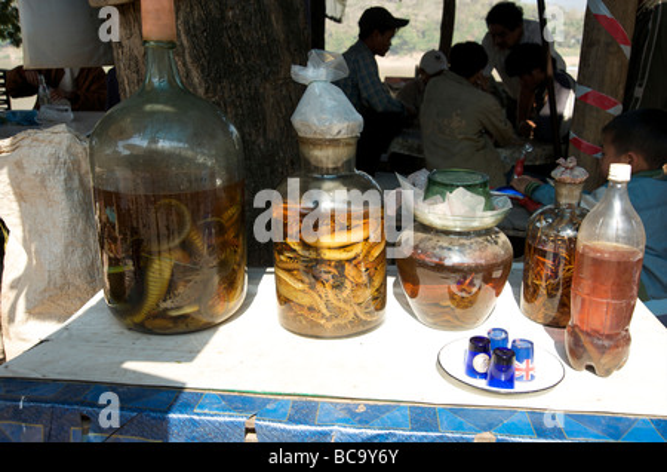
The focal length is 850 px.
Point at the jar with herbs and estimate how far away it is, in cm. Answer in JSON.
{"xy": [553, 250], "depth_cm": 143.0}
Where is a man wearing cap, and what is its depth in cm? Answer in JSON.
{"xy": [374, 88], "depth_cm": 373.8}
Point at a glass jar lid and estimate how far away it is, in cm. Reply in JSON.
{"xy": [458, 181], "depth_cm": 143.0}
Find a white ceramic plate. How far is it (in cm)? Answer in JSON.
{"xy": [538, 383], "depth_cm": 129.0}
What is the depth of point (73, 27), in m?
1.930
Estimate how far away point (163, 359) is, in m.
1.390
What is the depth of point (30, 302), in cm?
183.5
